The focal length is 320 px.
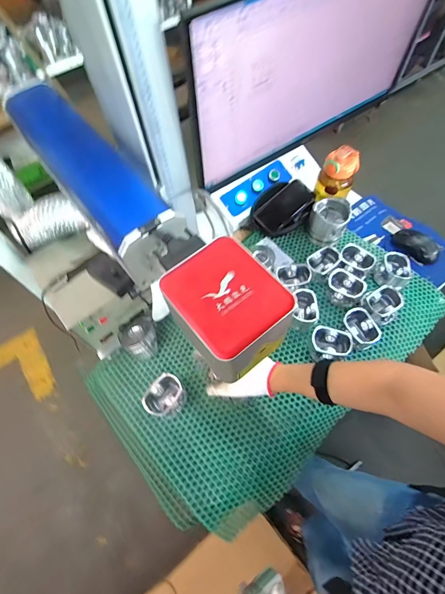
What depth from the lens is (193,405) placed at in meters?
0.628

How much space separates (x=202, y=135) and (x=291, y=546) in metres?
1.236

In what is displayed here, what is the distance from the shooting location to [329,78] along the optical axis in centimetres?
62.5

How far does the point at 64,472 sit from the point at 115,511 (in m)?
0.251

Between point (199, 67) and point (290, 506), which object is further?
point (290, 506)

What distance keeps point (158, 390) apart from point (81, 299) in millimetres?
229

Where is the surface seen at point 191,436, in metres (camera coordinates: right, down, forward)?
(-0.057, 0.259, 0.602)

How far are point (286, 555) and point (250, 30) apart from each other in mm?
1256

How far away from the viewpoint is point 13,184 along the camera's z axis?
0.697 metres

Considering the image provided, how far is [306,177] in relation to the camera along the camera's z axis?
3.047 feet

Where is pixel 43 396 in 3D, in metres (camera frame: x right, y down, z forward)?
(-0.762, 0.422, 1.376)

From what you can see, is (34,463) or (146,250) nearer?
(146,250)

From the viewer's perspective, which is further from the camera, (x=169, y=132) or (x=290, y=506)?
(x=290, y=506)

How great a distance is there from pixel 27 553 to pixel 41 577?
0.093 metres

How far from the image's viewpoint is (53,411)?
1.348 meters

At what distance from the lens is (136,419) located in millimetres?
619

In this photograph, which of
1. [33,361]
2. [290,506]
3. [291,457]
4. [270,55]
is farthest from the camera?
[33,361]

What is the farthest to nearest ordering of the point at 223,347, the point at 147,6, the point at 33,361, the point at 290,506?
the point at 33,361, the point at 290,506, the point at 147,6, the point at 223,347

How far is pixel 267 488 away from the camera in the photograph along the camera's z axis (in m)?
0.577

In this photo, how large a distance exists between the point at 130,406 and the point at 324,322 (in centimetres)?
43.8

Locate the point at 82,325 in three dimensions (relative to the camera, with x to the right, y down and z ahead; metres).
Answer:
(-0.265, 0.054, 0.613)

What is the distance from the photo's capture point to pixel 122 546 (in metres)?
1.143

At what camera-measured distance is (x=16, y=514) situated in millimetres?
1189
